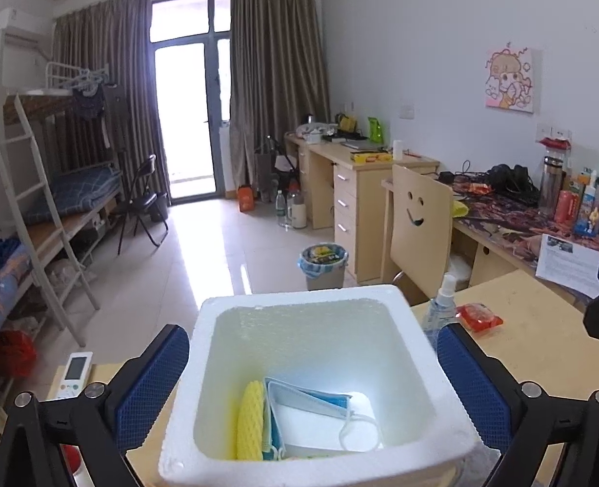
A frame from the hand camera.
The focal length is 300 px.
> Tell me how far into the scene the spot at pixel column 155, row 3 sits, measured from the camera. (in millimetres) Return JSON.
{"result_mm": 2381}
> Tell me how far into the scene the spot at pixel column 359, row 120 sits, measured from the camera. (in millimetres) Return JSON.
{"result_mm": 2597}
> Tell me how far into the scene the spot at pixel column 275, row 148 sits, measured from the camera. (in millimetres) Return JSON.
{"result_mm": 3038}
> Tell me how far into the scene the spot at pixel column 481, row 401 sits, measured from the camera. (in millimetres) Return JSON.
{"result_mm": 69}
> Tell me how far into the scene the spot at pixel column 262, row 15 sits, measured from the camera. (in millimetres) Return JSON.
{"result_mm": 2652}
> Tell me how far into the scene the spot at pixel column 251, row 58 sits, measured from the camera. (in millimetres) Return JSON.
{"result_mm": 2863}
